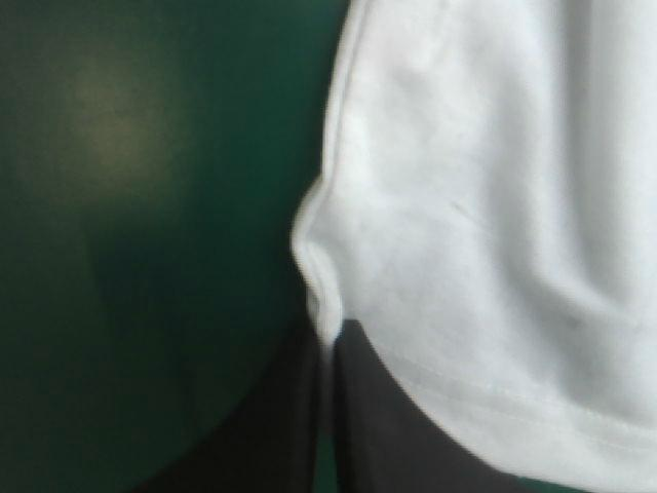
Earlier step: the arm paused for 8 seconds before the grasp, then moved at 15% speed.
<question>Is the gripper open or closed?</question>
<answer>Closed on the cloth's edge</answer>
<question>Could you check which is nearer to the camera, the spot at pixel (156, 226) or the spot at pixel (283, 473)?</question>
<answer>The spot at pixel (283, 473).</answer>
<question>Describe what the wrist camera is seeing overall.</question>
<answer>A piece of white cloth with soft creases and stitched hems fills the right side of the view, against a dark green surface. Dark gripper fingers at the bottom meet at the cloth's edge. A dull patch of reflected light shows on the green surface at the upper left.</answer>
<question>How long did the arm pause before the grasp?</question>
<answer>The arm paused for 8 seconds before the grasp.</answer>
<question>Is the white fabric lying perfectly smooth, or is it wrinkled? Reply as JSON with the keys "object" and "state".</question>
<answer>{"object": "white fabric", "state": "wrinkled"}</answer>
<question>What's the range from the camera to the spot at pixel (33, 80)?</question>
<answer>The spot at pixel (33, 80) sits about 98 mm away.</answer>
